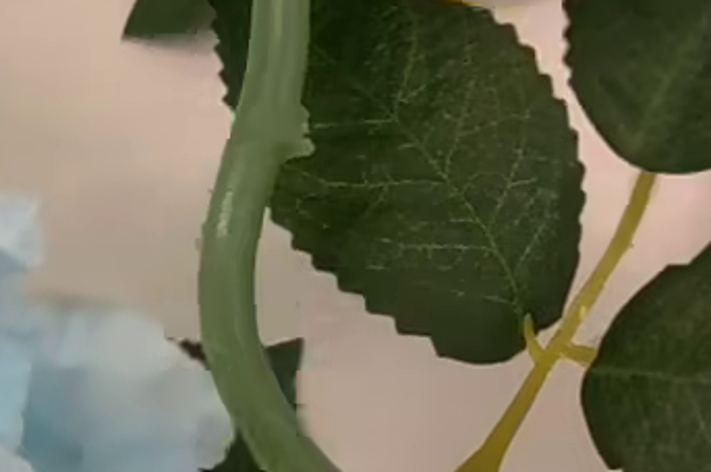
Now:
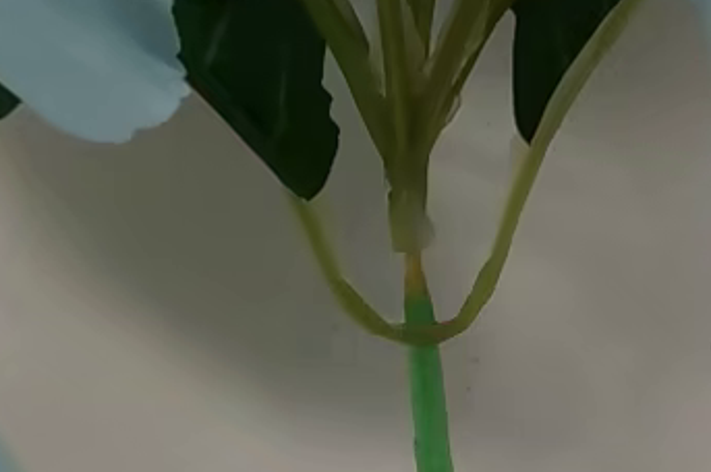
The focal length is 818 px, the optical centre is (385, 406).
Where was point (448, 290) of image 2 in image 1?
out of view
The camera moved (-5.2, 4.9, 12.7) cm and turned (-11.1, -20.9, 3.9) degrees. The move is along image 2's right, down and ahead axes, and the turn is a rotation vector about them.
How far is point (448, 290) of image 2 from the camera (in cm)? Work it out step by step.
Same point in image 1: out of view, so can't triangulate
Estimated depth ~ 12.3 cm
